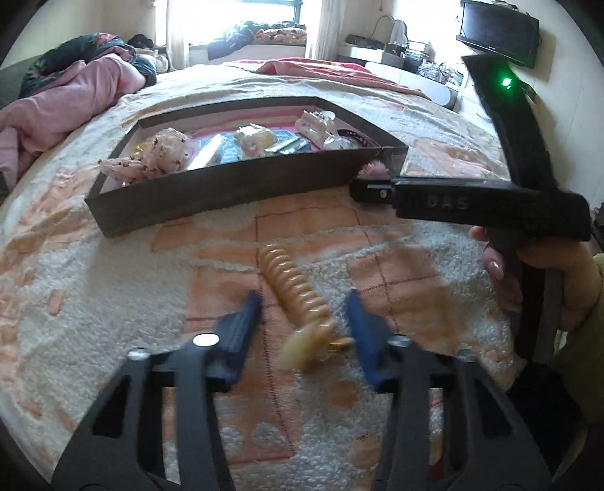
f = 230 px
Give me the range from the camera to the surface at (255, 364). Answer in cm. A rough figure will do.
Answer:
10
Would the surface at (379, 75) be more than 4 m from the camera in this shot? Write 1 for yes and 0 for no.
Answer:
0
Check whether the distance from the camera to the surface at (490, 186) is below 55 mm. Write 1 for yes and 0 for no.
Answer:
0
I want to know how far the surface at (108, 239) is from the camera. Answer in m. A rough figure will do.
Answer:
0.14
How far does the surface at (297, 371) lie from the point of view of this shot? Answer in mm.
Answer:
97
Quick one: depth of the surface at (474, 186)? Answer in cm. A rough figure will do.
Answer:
9
